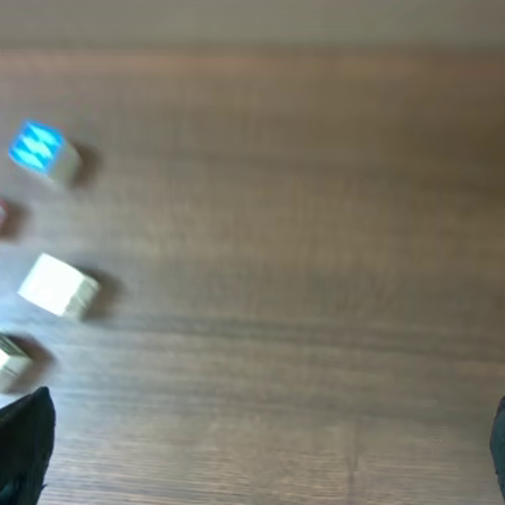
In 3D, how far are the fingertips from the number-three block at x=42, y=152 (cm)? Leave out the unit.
29.9

